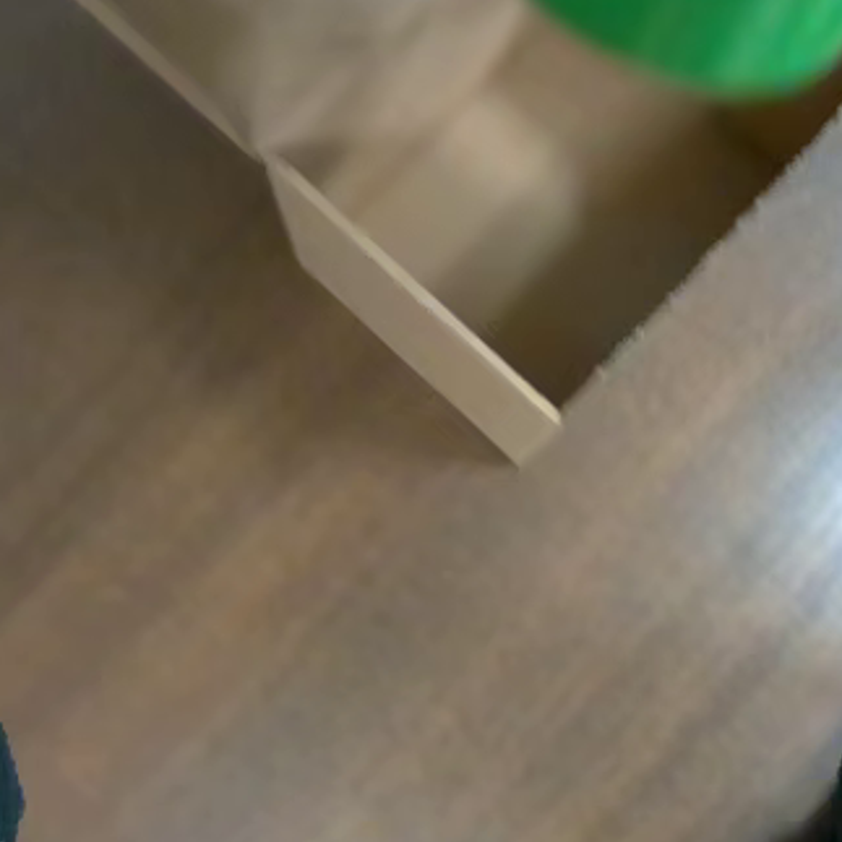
How far across, left or right, is the hollow green tape roll from the jaws? Answer: Right by 6.3 centimeters.
What is the forward (approach-axis) distance from the jaw tips to the hollow green tape roll? Answer: About 12.4 centimeters.
Identify whether the end effector should move up or down in the wrist image to point at the hollow green tape roll. Answer: Up.
